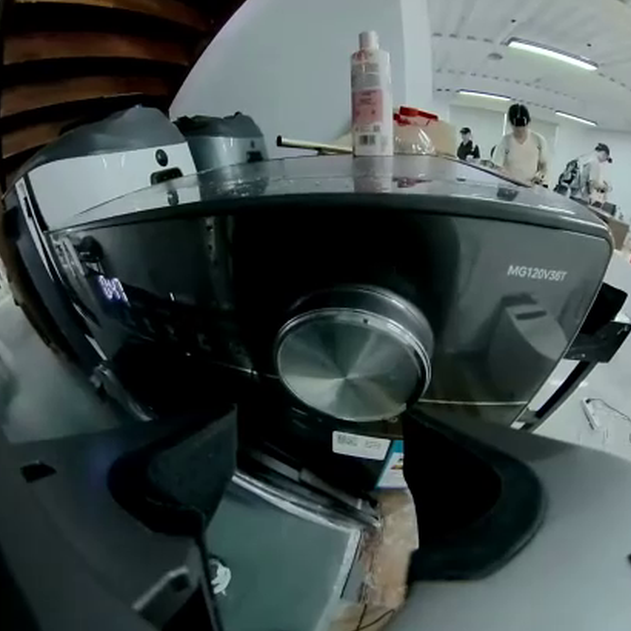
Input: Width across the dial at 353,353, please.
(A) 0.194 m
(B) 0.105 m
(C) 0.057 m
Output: C
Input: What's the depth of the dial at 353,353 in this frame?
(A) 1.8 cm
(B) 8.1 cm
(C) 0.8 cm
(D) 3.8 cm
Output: B
